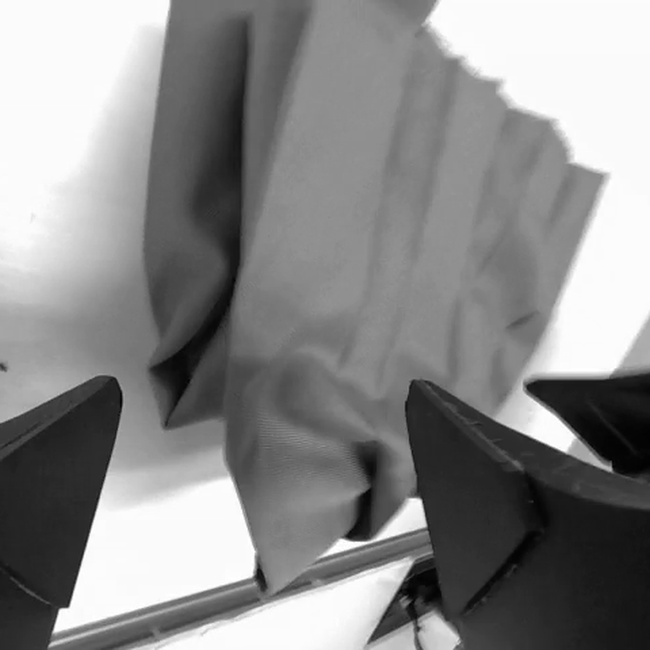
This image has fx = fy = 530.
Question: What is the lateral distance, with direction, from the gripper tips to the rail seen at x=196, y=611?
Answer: 49 millimeters left

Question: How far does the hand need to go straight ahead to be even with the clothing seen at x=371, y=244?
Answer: 75 millimeters

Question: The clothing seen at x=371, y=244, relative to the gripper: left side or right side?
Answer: Right

